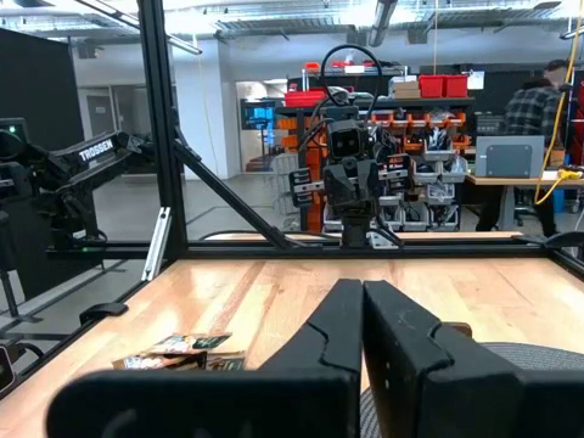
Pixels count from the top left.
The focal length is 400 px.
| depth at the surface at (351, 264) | 72 centimeters |
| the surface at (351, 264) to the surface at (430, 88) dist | 171 centimeters |
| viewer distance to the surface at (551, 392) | 3 centimeters |
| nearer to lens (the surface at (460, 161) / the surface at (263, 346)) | The surface at (263, 346) |
